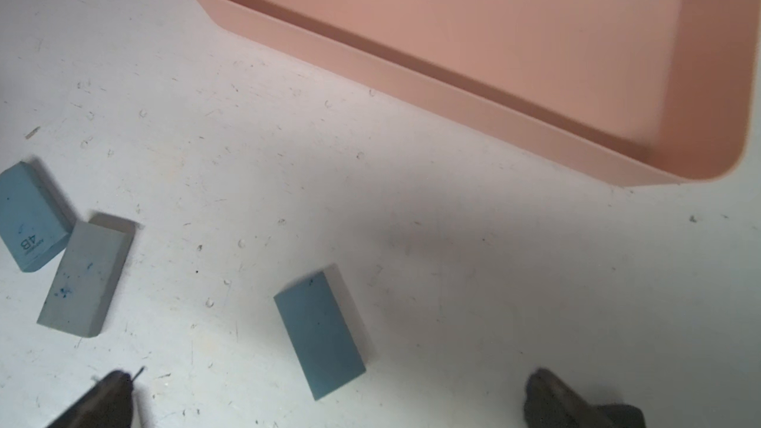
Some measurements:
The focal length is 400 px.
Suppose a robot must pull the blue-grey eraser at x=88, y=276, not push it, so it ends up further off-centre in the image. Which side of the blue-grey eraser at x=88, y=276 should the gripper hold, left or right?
left
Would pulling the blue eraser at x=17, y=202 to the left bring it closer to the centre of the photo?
no
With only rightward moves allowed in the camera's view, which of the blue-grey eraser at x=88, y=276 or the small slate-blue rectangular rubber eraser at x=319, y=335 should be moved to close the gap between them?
the blue-grey eraser
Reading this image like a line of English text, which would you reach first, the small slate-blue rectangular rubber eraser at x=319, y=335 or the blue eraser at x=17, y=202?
the blue eraser
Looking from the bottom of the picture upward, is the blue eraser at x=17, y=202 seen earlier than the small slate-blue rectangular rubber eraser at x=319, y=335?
no
